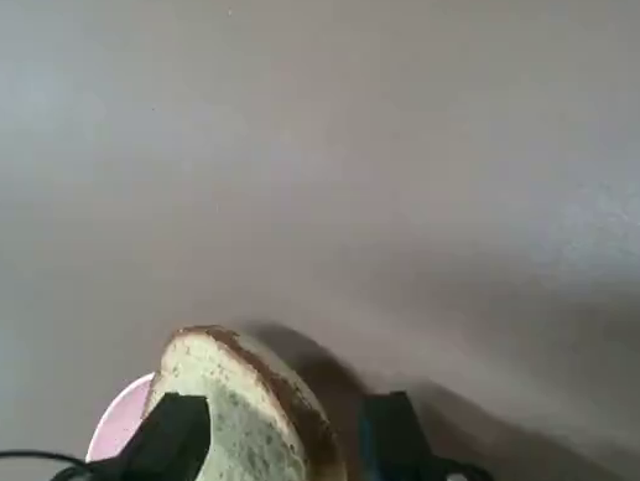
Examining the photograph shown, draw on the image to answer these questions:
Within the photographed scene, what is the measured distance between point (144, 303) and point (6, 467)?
23.2 cm

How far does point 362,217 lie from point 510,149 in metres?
0.066

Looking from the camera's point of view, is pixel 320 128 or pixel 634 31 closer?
pixel 634 31

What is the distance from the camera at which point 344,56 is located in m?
0.222

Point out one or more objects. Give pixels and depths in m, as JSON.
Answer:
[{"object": "bread slice", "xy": [242, 441], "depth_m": 0.168}]

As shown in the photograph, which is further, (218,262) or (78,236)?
(78,236)

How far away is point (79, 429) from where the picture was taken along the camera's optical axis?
0.326 meters

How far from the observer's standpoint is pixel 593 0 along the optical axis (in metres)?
0.166

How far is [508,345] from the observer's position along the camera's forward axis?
172mm

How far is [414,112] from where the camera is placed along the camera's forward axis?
0.658 ft

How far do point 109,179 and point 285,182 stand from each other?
153mm

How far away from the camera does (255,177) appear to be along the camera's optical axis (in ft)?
0.814

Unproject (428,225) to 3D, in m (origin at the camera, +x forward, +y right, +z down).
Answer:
(0.193, 0.044, -0.006)

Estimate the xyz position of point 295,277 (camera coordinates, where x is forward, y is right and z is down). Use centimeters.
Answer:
(22.9, -1.2, 1.8)

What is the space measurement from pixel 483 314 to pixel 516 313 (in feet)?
0.039

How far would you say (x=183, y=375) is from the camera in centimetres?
19.5

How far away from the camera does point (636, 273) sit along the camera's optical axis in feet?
0.497

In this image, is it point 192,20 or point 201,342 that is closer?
point 201,342
